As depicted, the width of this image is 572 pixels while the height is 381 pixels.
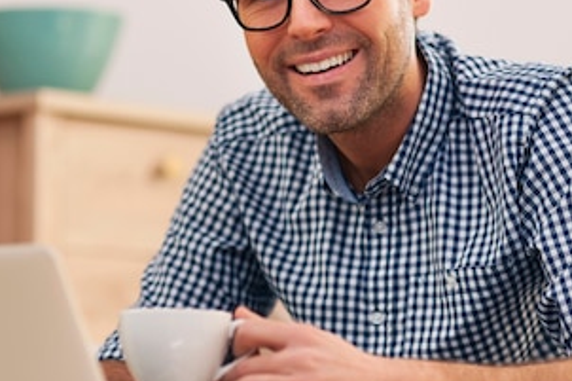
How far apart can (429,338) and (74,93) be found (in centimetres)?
134

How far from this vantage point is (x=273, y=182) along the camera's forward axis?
203cm

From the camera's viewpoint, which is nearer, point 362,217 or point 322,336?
point 322,336

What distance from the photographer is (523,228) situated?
71.4 inches

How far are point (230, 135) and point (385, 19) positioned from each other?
26 cm

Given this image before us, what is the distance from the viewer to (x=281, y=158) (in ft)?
6.69

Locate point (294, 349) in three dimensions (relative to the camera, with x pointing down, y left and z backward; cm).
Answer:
(11, -1, -129)

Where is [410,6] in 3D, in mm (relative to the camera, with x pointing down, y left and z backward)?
(-188, -127, -1972)

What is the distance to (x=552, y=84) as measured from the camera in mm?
1826

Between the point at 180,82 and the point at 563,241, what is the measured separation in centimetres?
215

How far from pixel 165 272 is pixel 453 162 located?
1.11 ft

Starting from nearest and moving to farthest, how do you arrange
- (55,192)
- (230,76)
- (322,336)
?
(322,336)
(55,192)
(230,76)

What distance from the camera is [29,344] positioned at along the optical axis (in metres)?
1.11

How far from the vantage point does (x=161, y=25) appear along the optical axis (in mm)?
3785

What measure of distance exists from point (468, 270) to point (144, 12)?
6.63 ft

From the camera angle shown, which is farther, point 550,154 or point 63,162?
point 63,162

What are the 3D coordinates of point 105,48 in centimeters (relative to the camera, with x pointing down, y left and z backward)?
(-23, 30, -317)

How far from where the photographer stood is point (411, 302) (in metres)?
1.88

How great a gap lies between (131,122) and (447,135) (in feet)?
4.01

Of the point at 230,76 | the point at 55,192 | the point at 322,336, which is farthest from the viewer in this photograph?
the point at 230,76

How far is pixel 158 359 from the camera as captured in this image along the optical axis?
4.20 ft

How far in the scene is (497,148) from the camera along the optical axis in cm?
185
